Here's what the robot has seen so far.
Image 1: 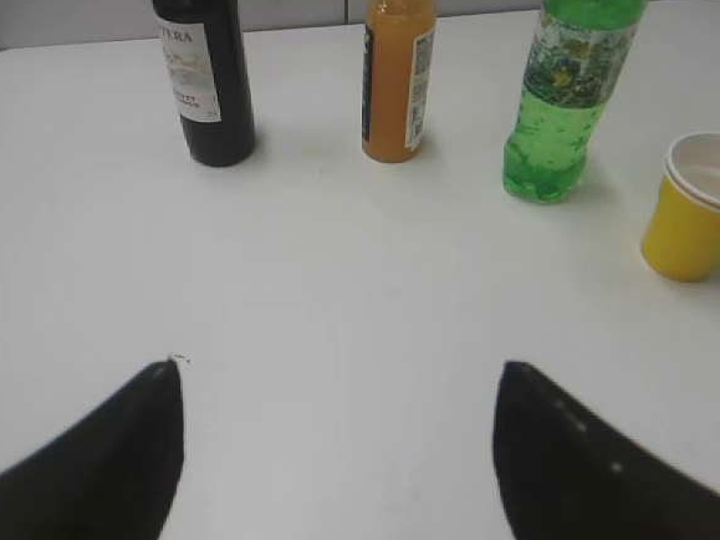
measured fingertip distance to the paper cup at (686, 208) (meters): 0.34
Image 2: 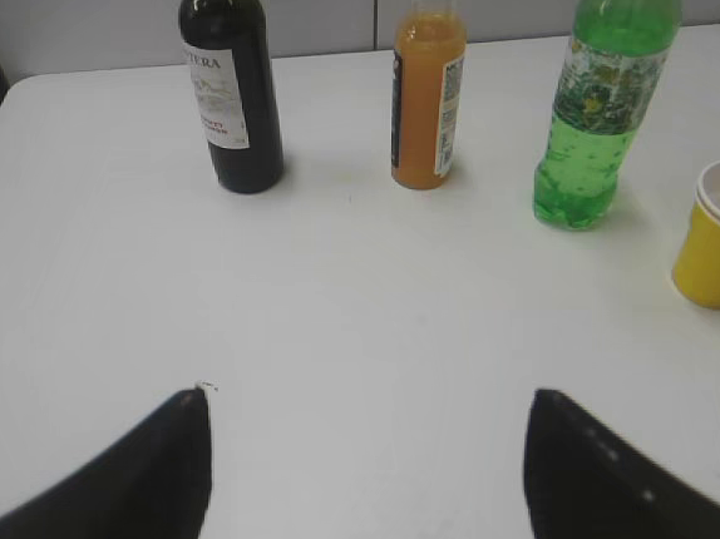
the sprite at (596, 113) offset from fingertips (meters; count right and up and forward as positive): (0.14, 0.03, 0.29)
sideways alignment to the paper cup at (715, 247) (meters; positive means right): 0.22
